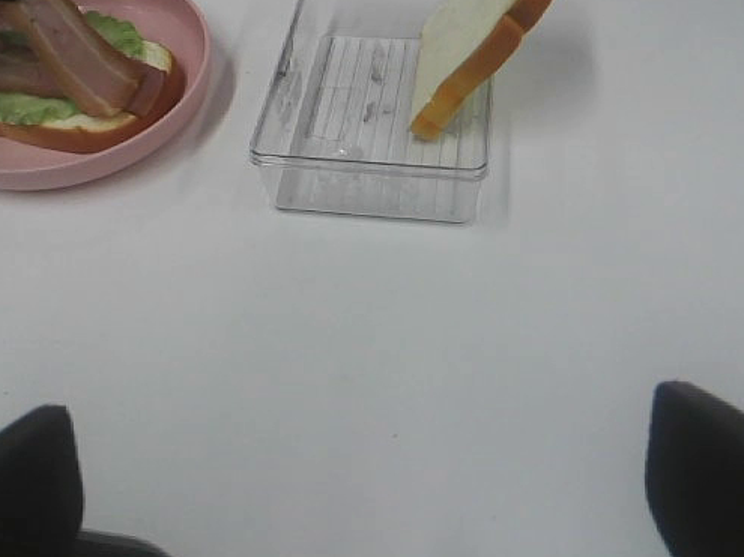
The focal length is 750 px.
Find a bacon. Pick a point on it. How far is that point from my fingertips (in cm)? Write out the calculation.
Where the fingertips would meet: pixel (353, 444), depth: about 12.0 cm
Bacon: pixel (96, 75), depth: about 47.1 cm
Ahead = object depth - fingertip depth = 47.1 - 12.0 = 35.1 cm
Right of the fingertips: about -15.9 cm
Down from the fingertips: about -14.0 cm
Distance = sqrt(ahead^2 + right^2 + down^2) = sqrt(35.1^2 + (-15.9)^2 + (-14.0)^2) = 41.0 cm
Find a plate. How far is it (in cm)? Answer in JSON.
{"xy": [166, 18], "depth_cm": 54.7}
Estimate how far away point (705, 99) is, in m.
0.488
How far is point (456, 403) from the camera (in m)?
0.365
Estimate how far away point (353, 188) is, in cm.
42.3
